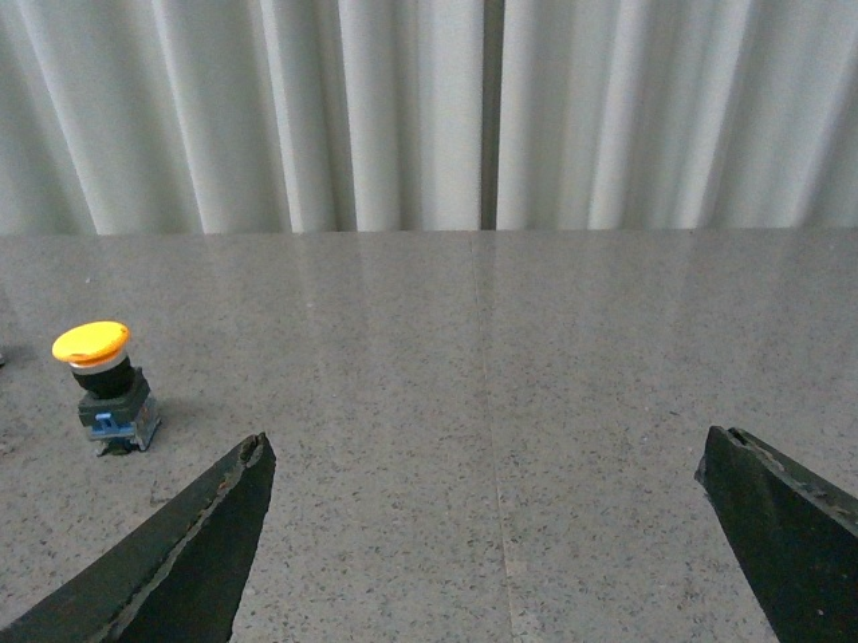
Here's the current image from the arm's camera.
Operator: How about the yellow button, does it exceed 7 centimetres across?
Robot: no
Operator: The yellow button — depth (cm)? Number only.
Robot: 30
